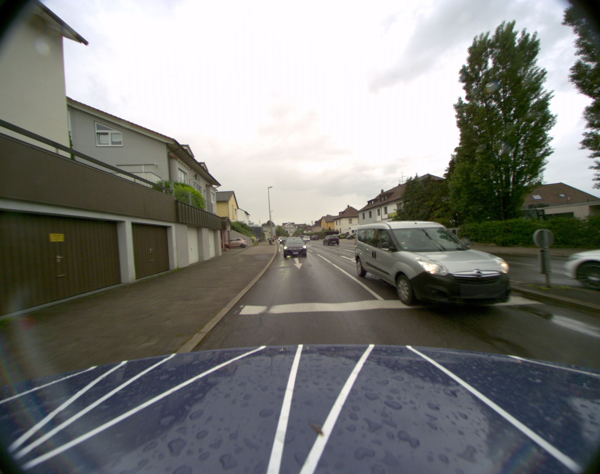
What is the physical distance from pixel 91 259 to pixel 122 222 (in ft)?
4.98

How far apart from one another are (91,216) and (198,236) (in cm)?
826

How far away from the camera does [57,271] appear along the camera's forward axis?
5288mm

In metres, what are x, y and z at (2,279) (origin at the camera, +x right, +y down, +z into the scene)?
(-6.08, 0.81, 4.29)

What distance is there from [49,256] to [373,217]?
151 ft

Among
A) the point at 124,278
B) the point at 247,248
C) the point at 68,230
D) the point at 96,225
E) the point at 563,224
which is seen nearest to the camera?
the point at 68,230

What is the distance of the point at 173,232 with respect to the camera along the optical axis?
34.2ft

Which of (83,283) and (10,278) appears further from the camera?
(83,283)

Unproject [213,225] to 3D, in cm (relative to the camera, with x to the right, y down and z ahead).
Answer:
(-680, -108, 1628)

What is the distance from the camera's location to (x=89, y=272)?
6.12m

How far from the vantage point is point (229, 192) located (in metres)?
45.9

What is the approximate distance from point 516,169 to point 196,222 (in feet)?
69.8

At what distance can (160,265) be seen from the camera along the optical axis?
31.5ft

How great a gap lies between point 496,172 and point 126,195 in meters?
22.4

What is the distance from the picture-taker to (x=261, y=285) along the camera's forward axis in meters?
7.29

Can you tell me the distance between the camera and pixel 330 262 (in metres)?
12.7

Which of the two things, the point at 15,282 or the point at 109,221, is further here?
the point at 109,221

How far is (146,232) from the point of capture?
8.76m

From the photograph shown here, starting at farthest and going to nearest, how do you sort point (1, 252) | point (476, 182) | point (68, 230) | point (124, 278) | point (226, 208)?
point (226, 208) → point (476, 182) → point (124, 278) → point (68, 230) → point (1, 252)

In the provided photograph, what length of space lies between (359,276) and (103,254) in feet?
27.3

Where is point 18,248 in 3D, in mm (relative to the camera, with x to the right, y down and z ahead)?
(-6120, 207, 4565)

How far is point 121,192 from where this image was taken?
281 inches

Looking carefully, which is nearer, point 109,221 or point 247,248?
point 109,221
